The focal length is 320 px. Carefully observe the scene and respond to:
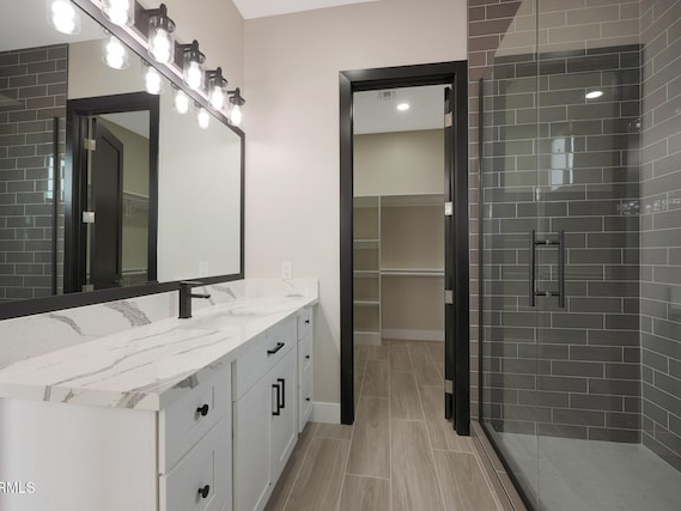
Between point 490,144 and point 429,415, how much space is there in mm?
1895

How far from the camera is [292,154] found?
7.53 ft

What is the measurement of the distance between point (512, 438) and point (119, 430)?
1.90 metres

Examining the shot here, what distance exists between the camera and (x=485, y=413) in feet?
6.82

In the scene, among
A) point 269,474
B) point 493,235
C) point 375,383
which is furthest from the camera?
point 375,383

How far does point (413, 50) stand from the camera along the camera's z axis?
2190 millimetres

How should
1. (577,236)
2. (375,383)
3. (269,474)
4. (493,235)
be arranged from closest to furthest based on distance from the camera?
(269,474)
(577,236)
(493,235)
(375,383)

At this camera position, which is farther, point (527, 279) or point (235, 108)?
point (235, 108)

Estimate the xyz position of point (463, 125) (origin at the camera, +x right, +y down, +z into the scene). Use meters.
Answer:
(0.80, -0.85, 2.13)

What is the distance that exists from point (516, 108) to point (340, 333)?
1748 mm

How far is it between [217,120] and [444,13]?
165 centimetres

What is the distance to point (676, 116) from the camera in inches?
49.5

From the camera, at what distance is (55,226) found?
986mm

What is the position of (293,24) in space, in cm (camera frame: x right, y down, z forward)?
(-34, -165, 231)

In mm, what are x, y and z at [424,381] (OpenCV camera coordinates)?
(761, 1150, 2976)

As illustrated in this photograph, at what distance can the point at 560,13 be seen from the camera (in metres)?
1.63

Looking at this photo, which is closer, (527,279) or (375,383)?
(527,279)

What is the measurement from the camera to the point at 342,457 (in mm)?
1820

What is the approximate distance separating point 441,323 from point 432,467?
8.42 feet

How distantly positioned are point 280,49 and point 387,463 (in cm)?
277

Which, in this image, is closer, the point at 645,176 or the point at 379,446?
the point at 645,176

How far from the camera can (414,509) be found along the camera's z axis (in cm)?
147

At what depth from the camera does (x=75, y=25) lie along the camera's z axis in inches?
42.0
